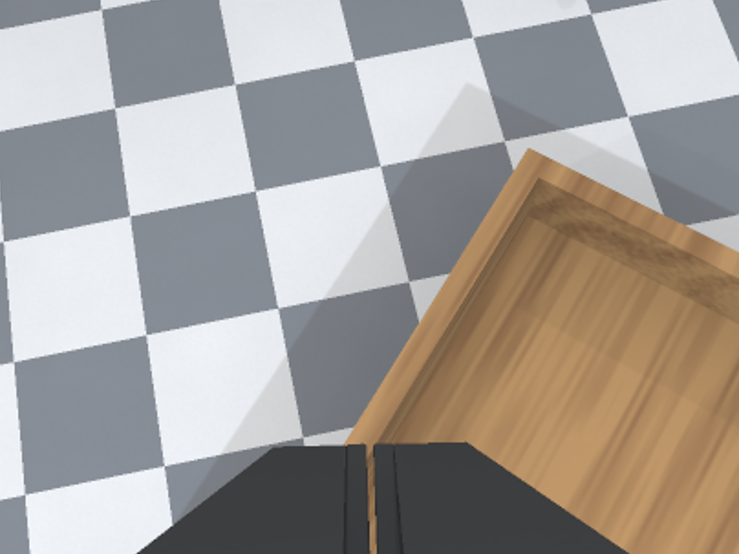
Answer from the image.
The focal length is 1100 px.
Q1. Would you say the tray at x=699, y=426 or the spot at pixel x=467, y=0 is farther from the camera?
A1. The spot at pixel x=467, y=0

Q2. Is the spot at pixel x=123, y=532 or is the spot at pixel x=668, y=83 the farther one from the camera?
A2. The spot at pixel x=668, y=83

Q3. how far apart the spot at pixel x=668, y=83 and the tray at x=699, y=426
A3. 8.9 centimeters

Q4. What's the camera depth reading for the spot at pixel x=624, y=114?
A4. 27.7 centimeters

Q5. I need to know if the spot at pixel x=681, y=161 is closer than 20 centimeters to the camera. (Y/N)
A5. N

